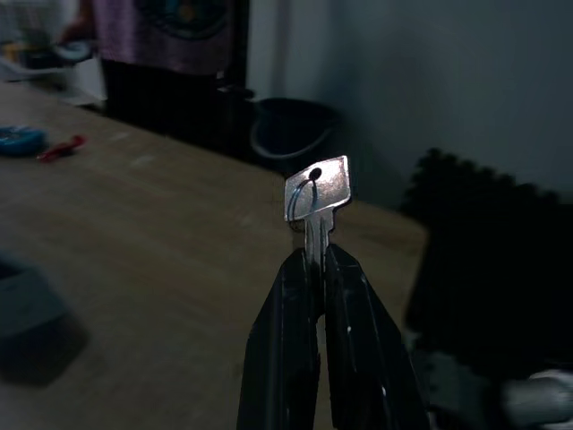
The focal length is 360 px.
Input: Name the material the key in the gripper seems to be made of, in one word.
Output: Metal
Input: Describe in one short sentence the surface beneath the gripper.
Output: It is a brown wooden-looking tabletop in a dim room.
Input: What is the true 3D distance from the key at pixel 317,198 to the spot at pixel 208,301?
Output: about 22.1 cm
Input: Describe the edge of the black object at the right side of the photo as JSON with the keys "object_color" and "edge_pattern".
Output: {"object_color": "black", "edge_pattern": "jagged, with repeating teeth"}
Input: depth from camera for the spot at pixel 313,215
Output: about 11.7 cm
